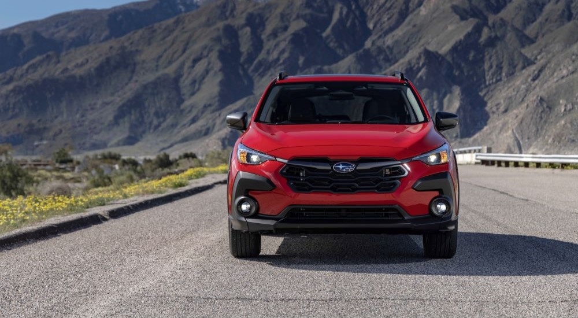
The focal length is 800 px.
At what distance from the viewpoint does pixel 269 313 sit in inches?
214

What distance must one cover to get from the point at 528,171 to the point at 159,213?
20154 mm

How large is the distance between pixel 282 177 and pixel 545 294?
241 centimetres

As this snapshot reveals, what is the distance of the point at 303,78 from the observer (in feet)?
29.7

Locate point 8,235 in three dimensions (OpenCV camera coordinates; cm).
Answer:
(-322, 88, 917)

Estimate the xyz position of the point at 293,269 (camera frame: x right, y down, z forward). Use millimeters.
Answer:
(44, 985, 7105)

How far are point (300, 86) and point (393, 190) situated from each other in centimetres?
239

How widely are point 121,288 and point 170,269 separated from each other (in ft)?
2.90

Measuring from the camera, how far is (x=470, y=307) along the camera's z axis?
5.57 metres

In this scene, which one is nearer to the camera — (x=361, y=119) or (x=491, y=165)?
(x=361, y=119)

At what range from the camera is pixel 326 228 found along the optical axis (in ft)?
23.1

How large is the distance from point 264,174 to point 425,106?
2318 mm

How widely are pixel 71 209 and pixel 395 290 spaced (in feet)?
26.0

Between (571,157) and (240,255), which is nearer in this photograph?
(240,255)

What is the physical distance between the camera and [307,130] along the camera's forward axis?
25.4 feet

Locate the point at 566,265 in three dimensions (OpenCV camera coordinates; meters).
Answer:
(2.53, 0.97, 7.27)

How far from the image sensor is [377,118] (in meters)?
8.48

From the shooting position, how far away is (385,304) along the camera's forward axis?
566 cm

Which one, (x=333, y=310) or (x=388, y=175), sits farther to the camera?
(x=388, y=175)

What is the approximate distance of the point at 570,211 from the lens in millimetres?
12781

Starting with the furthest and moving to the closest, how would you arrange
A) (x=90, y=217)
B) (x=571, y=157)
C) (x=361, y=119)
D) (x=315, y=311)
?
(x=571, y=157)
(x=90, y=217)
(x=361, y=119)
(x=315, y=311)

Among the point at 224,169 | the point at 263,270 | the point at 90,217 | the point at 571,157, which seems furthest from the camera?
the point at 224,169

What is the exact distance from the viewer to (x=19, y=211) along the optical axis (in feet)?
41.3
